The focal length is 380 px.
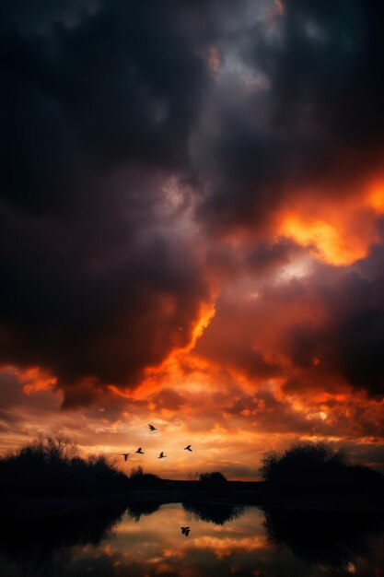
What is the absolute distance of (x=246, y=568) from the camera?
76.0 ft

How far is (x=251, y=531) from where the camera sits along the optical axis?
130ft

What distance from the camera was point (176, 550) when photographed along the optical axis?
28766 mm

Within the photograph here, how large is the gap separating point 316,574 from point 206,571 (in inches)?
246

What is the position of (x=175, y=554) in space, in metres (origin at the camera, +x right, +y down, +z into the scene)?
(-1.20, 19.25, 27.31)

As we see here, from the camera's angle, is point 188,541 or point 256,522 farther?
point 256,522

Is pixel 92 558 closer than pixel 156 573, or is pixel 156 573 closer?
pixel 156 573

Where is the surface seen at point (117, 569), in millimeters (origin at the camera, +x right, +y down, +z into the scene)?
(-4441, 16695, 22438)

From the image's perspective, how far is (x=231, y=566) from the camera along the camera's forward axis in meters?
23.6

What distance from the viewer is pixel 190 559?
2542 centimetres

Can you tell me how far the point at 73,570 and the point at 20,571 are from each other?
3.38m

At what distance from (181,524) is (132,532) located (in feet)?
33.7

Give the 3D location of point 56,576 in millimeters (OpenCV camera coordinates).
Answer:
(-7622, 16203, 21219)

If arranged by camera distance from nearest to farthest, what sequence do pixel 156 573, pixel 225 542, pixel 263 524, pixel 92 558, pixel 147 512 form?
pixel 156 573 < pixel 92 558 < pixel 225 542 < pixel 263 524 < pixel 147 512

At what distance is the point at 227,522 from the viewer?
48688 mm

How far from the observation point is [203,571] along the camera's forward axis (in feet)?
72.3

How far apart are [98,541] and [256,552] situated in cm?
1364

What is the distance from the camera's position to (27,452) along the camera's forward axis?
69.6 metres

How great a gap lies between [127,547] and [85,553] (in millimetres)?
3671

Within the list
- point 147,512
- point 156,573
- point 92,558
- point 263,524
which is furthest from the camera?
point 147,512

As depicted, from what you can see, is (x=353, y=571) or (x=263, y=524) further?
(x=263, y=524)

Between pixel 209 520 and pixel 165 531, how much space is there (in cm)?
1447

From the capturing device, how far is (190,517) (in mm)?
55156
